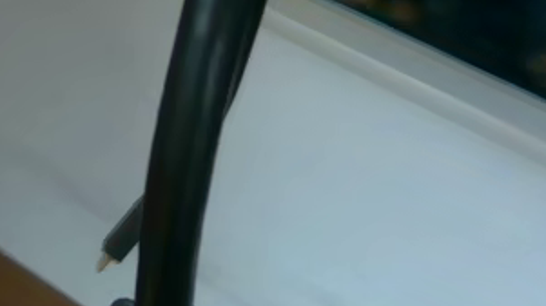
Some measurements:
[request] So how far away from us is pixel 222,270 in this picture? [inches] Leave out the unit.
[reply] 21.7
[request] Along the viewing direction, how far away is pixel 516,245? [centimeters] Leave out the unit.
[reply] 46.9
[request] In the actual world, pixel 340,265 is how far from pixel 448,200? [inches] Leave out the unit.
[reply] 4.1
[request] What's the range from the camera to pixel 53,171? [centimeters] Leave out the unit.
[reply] 56.6
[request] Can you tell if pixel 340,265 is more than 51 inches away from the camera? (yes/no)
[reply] no
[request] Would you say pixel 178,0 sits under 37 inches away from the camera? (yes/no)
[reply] yes
